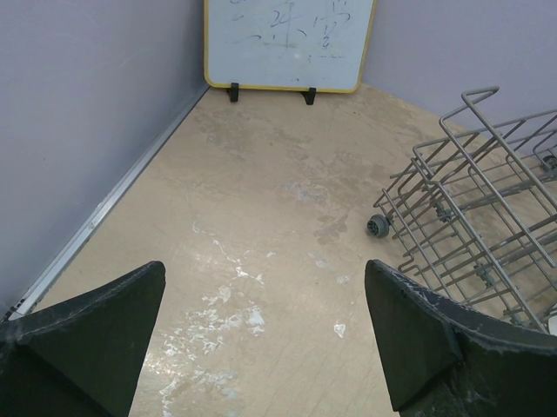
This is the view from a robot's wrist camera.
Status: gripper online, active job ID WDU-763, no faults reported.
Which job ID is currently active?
The active job ID is WDU-763.
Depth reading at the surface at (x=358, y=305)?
Roughly 458 millimetres
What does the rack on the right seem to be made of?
It seems to be made of metal wire.
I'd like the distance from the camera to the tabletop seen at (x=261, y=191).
Roughly 518 millimetres
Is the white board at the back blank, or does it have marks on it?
It has dark handwritten-looking marks on it.
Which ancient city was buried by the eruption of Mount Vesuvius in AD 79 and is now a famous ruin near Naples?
That city was Pompeii.
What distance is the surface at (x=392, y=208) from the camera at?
Roughly 521 millimetres
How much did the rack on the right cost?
The photo doesn't show what the rack cost, so I can't tell.
